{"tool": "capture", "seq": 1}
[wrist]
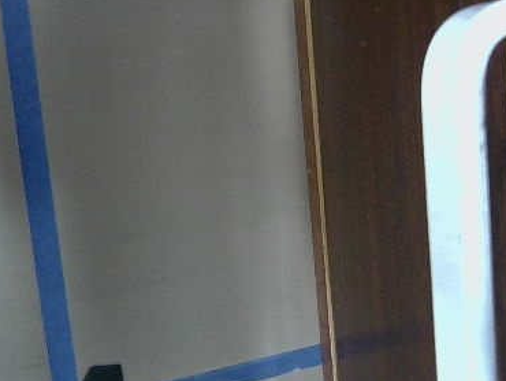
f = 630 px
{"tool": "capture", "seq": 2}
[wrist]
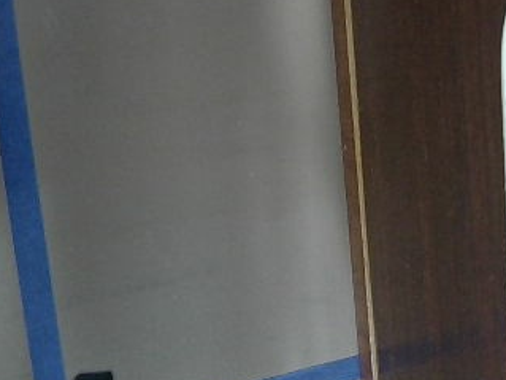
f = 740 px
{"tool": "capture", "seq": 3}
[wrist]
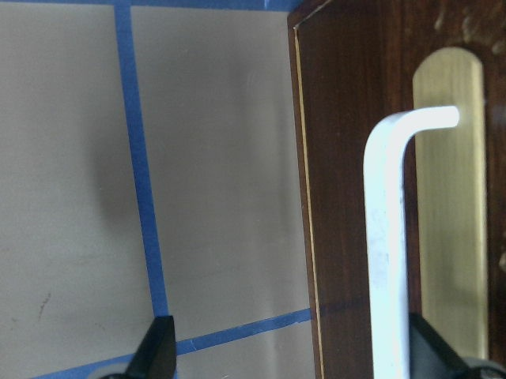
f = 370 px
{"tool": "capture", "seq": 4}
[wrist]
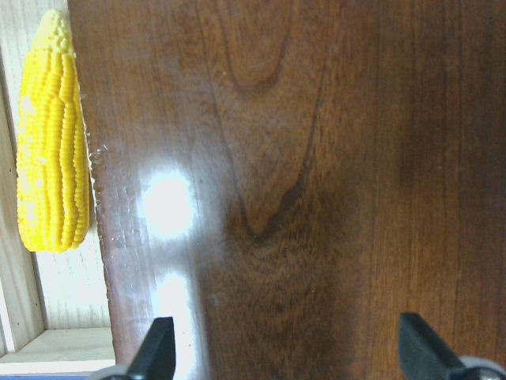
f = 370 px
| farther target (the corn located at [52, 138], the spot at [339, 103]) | the corn located at [52, 138] |
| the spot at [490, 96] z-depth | 21.0cm |
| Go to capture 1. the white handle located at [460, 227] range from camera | 12.9cm |
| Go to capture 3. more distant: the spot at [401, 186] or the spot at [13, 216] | the spot at [13, 216] |
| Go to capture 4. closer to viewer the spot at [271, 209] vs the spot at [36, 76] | the spot at [271, 209] |
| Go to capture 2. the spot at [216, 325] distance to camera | 27.6cm |
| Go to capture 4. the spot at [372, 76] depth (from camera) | 20.9cm |
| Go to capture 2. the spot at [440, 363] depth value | 23.9cm |
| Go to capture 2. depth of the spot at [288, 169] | 27.5cm |
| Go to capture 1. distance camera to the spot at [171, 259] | 27.6cm |
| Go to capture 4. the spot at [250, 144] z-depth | 21.5cm |
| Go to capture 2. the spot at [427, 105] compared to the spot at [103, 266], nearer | the spot at [427, 105] |
